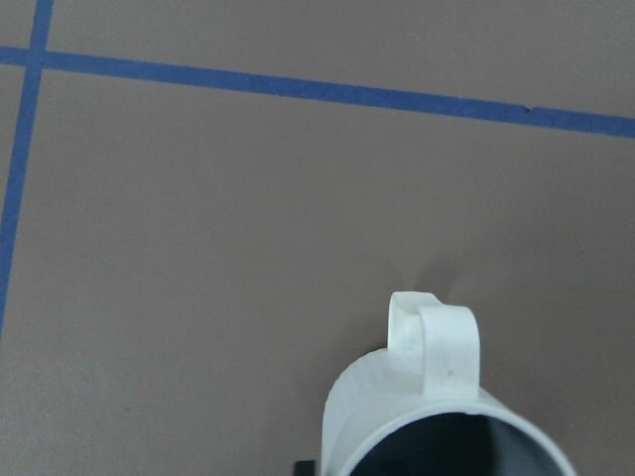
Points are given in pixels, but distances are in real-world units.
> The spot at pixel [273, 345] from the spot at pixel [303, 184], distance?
8.6 centimetres
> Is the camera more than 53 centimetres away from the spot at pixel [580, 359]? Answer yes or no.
no
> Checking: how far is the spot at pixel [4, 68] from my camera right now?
25.8 centimetres
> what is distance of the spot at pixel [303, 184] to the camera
24.2 centimetres
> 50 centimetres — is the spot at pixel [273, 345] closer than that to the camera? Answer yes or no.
yes
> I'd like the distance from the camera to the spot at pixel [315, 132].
24.2 centimetres
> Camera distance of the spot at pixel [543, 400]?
23.0 centimetres
